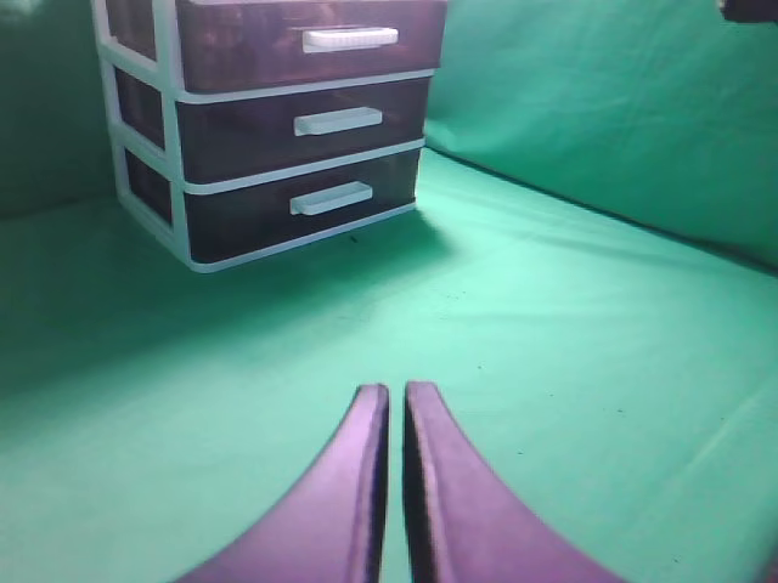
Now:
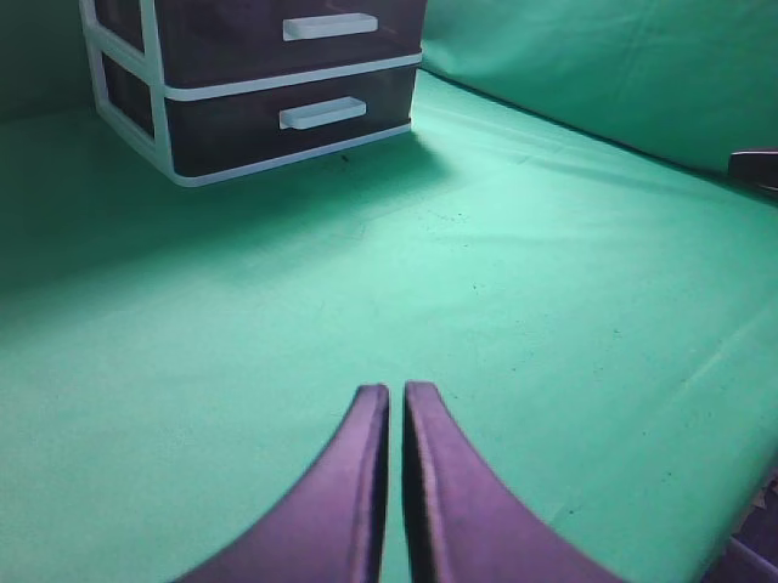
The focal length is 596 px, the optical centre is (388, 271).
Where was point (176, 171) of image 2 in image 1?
[193, 258]
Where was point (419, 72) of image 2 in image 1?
[423, 151]
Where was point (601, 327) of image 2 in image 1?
[604, 406]
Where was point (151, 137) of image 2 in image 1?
[169, 226]
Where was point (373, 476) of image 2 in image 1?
on the gripper
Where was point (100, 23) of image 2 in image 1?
[124, 121]
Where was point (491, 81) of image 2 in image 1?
[492, 158]
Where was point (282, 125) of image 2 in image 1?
[293, 212]
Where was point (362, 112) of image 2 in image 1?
[369, 196]
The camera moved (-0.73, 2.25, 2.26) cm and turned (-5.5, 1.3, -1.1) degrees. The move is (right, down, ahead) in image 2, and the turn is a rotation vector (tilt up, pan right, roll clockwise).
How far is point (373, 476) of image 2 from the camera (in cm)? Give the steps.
Match in image 1: it moves with the camera, so can't triangulate
Estimated depth ≈ 8.4 cm
